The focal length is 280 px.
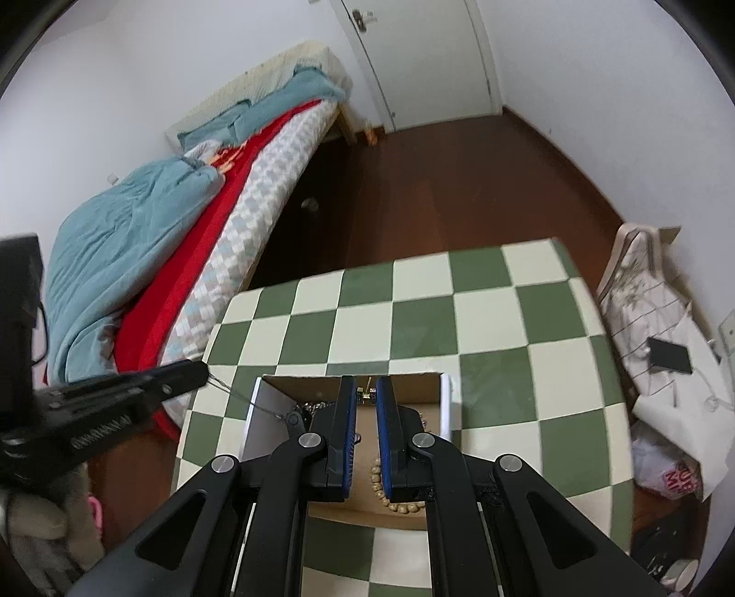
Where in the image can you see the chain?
(244, 401)

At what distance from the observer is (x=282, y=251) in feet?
4.147

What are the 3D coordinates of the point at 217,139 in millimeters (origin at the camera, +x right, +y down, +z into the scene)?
(-1006, -1175, 1475)

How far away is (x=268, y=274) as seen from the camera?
1193mm

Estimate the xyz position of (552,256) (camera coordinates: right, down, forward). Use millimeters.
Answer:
(234, -70, 294)

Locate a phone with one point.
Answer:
(669, 358)

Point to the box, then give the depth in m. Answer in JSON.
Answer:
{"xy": [448, 404], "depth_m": 0.183}

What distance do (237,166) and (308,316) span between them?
79.3 centimetres

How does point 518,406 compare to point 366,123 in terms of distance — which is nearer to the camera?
point 518,406

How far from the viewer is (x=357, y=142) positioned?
185.3 centimetres

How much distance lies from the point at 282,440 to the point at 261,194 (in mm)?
665

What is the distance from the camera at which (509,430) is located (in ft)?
0.697

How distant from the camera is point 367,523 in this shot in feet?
0.504

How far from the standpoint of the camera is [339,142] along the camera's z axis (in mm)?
1882

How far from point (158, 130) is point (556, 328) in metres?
2.876

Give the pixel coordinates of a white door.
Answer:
(414,55)

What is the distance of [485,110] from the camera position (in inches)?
60.27

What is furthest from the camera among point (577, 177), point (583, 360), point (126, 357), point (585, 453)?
point (577, 177)

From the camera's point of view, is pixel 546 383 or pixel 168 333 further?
pixel 168 333

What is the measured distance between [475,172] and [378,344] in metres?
1.214

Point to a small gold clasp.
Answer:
[366,391]

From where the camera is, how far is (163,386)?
13.3 cm
